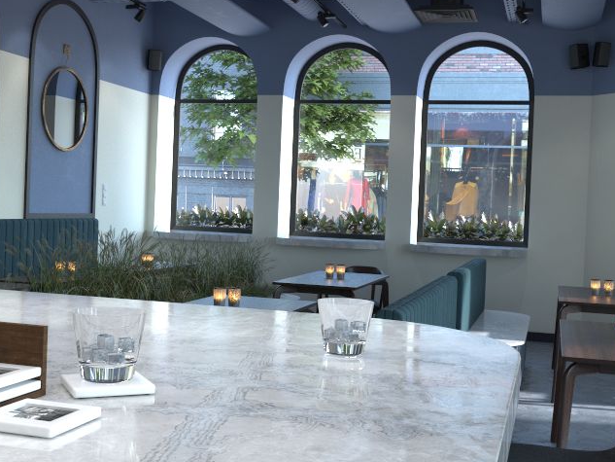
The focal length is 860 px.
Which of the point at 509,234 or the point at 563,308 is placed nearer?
the point at 563,308

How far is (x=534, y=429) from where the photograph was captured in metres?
5.59

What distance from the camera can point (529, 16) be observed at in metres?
9.41

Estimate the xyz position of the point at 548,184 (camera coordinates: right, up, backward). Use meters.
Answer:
(2.62, 0.51, -9.39)

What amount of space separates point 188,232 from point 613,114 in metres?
4.95

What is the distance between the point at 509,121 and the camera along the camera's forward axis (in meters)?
9.98

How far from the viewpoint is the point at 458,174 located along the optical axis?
33.3ft

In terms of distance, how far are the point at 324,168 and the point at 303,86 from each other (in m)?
1.06

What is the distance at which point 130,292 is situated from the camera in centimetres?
574

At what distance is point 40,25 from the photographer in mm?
8332

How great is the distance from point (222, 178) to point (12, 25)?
3680 mm

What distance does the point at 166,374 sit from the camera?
4.63 ft

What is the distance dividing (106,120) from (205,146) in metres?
1.68

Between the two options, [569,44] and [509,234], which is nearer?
[569,44]

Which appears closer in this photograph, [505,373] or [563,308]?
[505,373]

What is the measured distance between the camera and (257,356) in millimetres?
1615

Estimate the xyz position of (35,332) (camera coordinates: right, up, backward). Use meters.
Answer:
(-0.39, -0.14, -1.22)

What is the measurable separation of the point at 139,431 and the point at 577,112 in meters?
8.94

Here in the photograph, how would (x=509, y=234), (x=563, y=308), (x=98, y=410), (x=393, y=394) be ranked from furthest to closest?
(x=509, y=234) → (x=563, y=308) → (x=393, y=394) → (x=98, y=410)

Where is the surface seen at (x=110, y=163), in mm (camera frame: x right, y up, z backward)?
(-2245, 764, -9778)

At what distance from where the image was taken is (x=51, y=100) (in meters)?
8.55

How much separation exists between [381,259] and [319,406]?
8.72m

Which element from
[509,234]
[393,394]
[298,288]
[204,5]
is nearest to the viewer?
[393,394]
